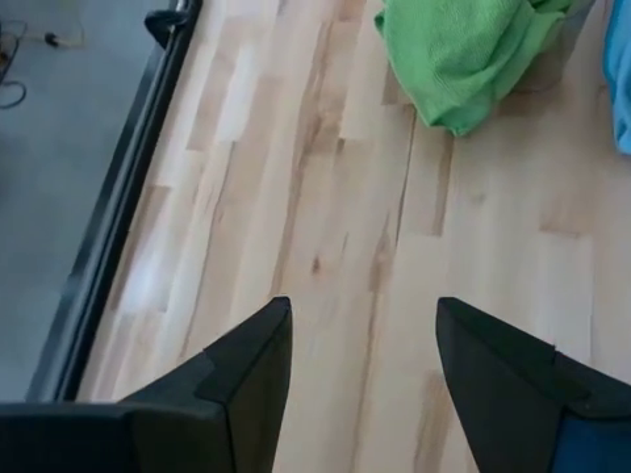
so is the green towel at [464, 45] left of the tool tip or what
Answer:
No.
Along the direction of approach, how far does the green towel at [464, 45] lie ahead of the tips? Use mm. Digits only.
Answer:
279
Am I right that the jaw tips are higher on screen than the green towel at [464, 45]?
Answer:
No.
